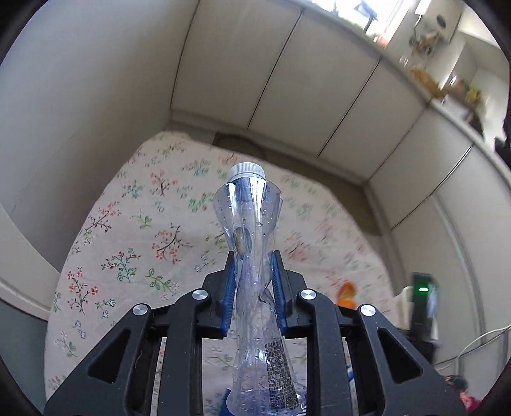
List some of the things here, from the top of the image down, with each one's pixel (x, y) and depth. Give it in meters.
1. white cabinet: [323, 67]; 0.632 m
2. white cabinet: [388, 106]; 0.714 m
3. orange object: [346, 294]; 0.293 m

